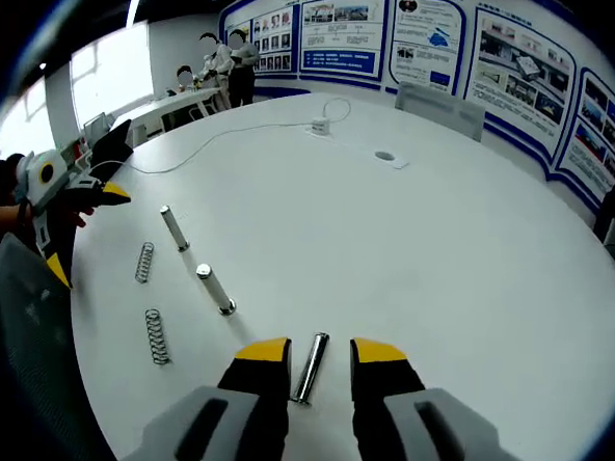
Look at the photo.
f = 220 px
Work out how far the surface at [214, 298] is from the camera's viewpoint. Roughly is fine.
16 centimetres
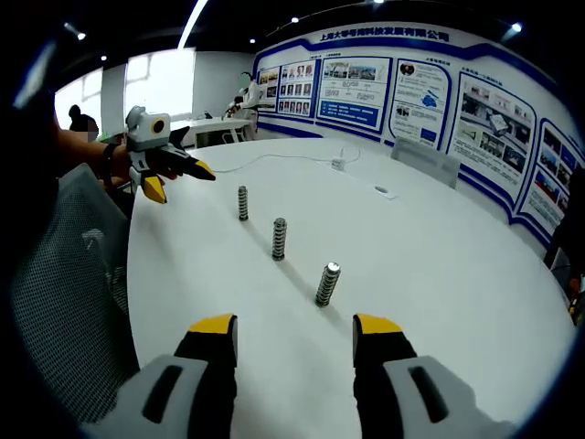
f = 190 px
Work out how far the surface at [243, 273] is from the camera's viewpoint. Roughly is fine.
22 centimetres
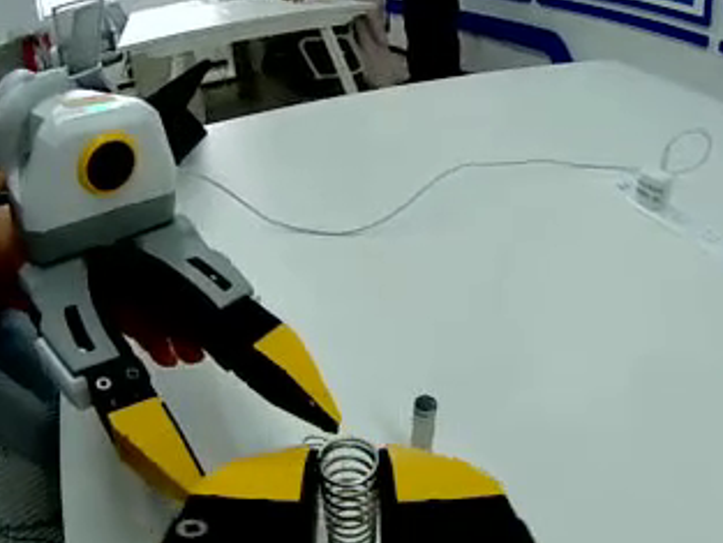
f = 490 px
Work out how far the surface at [483, 458] is from the camera's viewpoint. Roughly is fine.
26 centimetres
